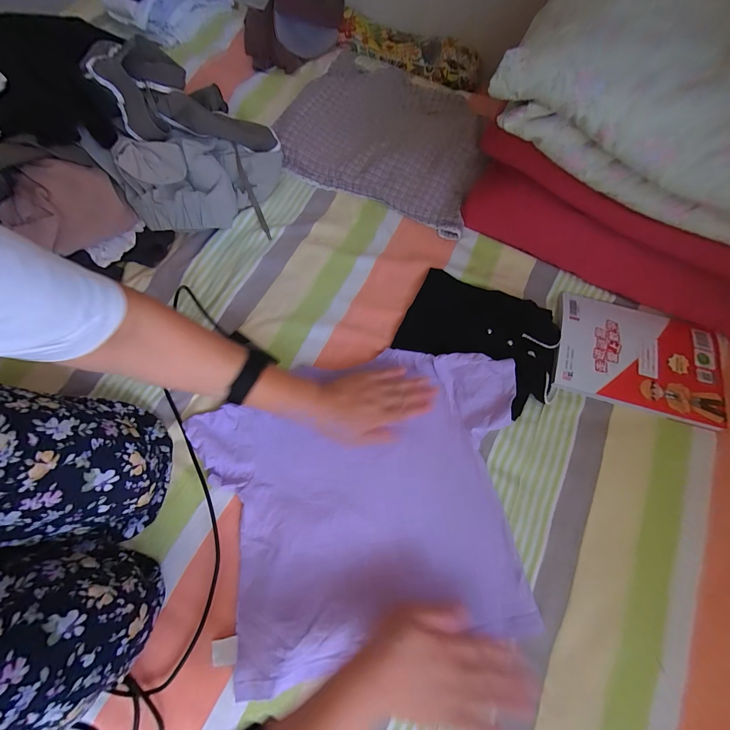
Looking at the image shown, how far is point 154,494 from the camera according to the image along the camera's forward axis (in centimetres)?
42.1

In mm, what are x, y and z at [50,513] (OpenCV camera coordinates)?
(-334, 158, 337)

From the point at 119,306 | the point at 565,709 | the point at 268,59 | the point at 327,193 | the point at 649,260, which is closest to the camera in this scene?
the point at 119,306

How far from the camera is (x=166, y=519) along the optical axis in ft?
1.39

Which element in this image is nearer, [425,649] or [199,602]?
[425,649]

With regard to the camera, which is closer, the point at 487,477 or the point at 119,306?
the point at 119,306

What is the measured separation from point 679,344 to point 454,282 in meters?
0.36

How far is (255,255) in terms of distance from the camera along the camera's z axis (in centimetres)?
56.0

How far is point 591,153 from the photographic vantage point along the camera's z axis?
1.366ft

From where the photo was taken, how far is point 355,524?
16.54 inches

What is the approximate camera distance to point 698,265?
0.45 meters

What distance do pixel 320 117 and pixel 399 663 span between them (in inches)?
33.55

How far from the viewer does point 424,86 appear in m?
0.68

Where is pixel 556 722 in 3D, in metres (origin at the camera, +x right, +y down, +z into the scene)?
(0.214, 0.400, 0.355)

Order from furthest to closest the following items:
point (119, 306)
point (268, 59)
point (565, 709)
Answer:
point (268, 59) → point (565, 709) → point (119, 306)

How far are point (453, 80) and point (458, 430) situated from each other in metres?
0.79

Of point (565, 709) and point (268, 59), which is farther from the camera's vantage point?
point (268, 59)

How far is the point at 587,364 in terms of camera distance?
0.49 metres

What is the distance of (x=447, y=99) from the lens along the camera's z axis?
0.66 m

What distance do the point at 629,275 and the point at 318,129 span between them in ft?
2.04

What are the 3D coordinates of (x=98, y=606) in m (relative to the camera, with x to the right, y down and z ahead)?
(-0.271, 0.245, 0.323)

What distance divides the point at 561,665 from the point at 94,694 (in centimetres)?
50.7

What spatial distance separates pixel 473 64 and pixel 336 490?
0.95m
